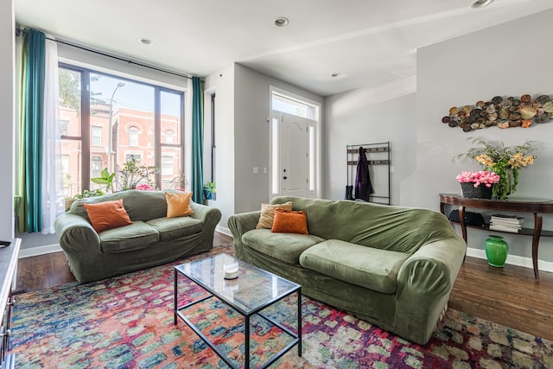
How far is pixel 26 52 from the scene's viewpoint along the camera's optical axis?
330cm

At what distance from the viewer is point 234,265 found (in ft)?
6.34

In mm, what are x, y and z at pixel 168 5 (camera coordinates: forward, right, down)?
(2838, -1178, -1943)

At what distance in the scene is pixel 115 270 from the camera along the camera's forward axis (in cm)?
277

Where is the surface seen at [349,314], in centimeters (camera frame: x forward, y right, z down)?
(204, 57, 101)

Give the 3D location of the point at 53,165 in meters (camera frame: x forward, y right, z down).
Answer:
(3.50, -3.00, -0.25)

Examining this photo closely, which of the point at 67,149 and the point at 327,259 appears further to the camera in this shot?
the point at 67,149

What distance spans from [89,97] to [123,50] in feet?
2.89

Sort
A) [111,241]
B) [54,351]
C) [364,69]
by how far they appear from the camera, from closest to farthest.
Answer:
[54,351]
[111,241]
[364,69]

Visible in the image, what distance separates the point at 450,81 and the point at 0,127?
5054 mm

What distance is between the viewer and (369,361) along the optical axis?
154cm

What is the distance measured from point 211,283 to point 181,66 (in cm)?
409

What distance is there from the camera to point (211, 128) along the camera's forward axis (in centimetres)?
520

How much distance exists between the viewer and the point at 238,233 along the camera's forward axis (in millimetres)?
3055

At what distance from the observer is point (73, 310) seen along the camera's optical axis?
211 cm

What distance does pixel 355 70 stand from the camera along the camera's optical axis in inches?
183

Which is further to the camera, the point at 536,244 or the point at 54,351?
the point at 536,244

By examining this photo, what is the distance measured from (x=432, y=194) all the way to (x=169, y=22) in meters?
4.17

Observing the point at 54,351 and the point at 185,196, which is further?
the point at 185,196

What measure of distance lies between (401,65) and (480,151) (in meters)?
1.97

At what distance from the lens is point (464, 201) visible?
3.09 meters

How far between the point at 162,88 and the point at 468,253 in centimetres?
552

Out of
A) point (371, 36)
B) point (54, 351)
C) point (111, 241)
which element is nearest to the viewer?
point (54, 351)
